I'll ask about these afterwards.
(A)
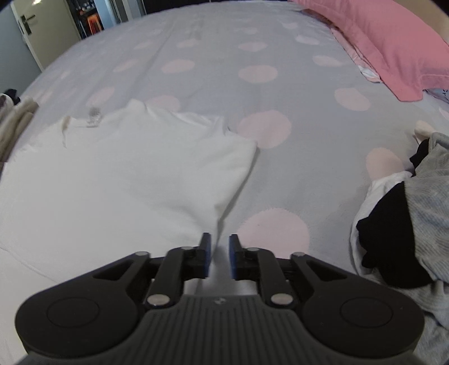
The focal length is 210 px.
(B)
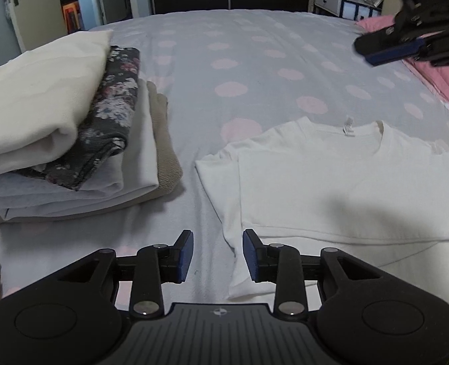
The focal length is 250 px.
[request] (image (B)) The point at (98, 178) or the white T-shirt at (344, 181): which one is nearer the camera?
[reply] The point at (98, 178)
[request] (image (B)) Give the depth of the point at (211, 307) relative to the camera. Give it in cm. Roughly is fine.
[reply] 6 cm
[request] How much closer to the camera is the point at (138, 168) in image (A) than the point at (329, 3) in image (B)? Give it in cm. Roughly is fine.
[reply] 113 cm
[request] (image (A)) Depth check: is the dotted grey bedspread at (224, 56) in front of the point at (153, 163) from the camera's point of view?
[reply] No
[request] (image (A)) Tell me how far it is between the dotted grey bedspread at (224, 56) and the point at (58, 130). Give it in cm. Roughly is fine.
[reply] 38 cm
